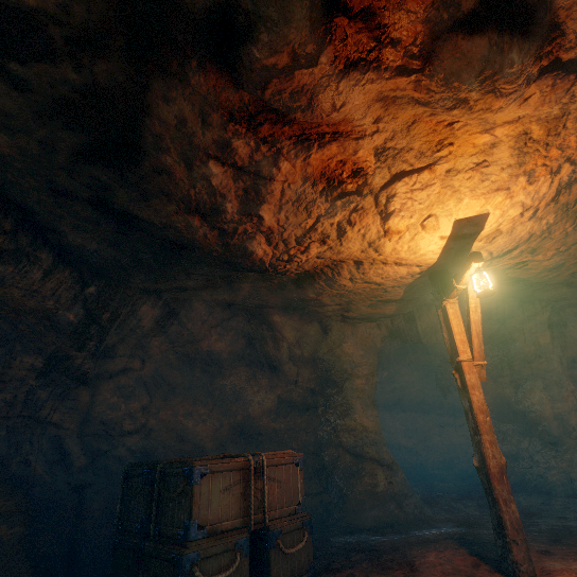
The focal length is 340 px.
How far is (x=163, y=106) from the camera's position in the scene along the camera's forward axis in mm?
3613

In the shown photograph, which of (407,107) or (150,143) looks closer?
(407,107)

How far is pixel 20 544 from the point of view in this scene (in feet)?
15.8

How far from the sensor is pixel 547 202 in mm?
5119

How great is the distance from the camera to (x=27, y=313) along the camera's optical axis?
20.4 ft

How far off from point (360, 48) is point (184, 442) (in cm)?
828

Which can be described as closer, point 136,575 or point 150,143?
point 150,143

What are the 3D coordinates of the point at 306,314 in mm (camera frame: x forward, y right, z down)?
(9622, 525, 738)

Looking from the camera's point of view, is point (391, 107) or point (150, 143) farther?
point (150, 143)

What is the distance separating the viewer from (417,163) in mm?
4225

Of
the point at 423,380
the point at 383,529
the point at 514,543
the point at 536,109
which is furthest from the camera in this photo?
the point at 423,380

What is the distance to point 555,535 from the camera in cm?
603

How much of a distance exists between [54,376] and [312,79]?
7.02 m

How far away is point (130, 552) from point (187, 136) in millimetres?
5523

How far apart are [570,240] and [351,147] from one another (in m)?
4.85

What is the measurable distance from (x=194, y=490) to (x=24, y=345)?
457cm

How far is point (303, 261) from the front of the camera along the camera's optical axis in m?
5.37

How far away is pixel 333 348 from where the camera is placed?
9.48 meters

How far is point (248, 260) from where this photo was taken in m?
5.31

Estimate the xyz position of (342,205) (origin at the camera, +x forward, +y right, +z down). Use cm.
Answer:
(458, 74, -113)

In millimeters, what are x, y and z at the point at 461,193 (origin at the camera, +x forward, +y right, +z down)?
(4637, 2445, -1334)

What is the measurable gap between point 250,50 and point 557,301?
10963 millimetres

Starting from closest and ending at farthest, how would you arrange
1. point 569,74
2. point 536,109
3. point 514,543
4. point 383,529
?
point 569,74 → point 536,109 → point 514,543 → point 383,529
